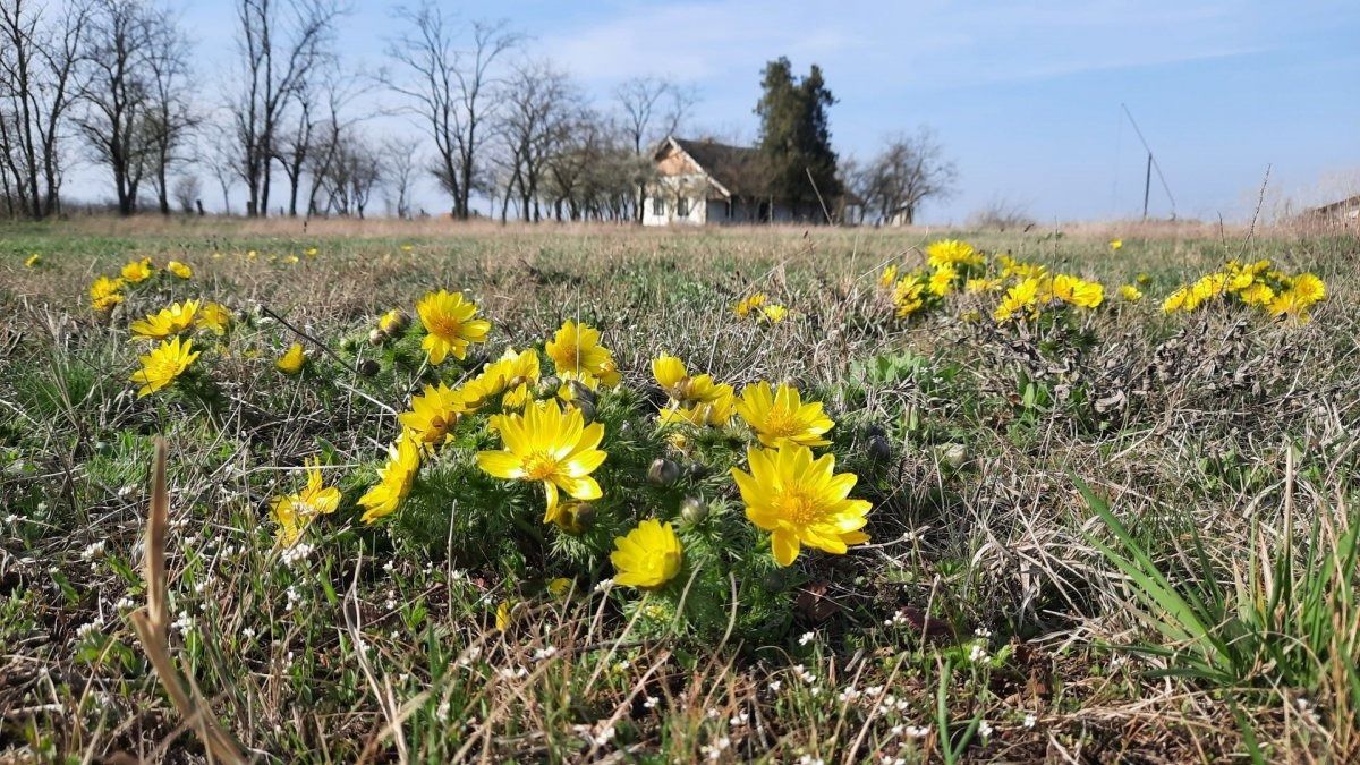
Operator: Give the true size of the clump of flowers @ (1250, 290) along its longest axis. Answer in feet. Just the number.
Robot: 0.7
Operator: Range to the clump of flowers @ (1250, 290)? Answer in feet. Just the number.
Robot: 4.2
